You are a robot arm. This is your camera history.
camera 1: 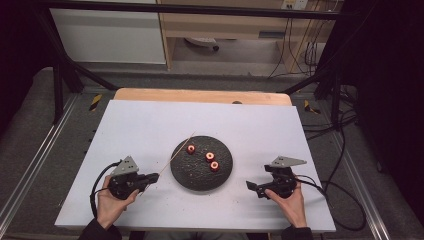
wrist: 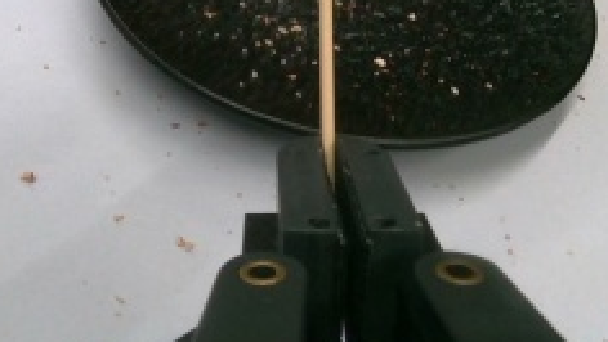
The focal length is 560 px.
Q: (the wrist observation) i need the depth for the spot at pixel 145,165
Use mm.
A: approx. 182 mm
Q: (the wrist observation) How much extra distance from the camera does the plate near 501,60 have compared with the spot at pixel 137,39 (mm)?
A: approx. 38 mm
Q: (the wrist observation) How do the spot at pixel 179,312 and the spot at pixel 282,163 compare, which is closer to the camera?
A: the spot at pixel 282,163
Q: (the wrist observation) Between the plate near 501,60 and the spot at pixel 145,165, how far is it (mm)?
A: approx. 139 mm
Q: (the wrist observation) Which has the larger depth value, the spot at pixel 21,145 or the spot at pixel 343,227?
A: the spot at pixel 21,145
